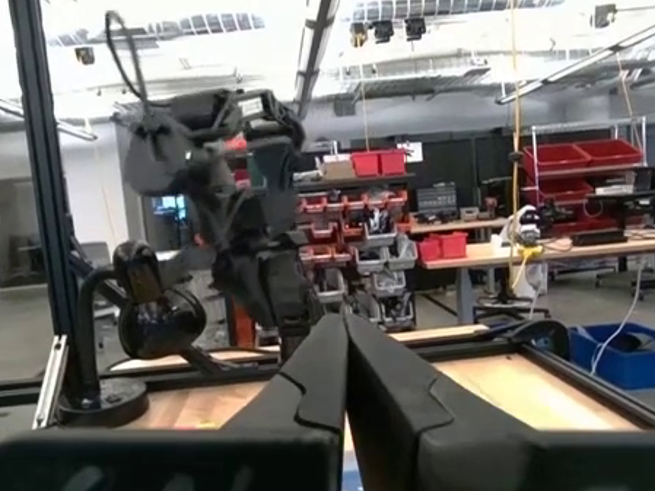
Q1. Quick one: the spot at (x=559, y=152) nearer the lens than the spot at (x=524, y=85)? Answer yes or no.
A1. yes

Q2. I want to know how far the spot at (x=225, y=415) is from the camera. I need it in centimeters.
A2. approximately 62 cm

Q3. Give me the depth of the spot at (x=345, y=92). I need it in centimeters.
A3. approximately 477 cm

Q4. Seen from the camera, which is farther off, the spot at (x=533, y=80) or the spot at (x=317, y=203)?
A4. the spot at (x=533, y=80)

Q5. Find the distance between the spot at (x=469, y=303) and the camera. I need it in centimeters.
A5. approximately 286 cm

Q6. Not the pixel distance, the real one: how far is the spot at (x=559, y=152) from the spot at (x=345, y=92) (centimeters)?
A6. approximately 206 cm

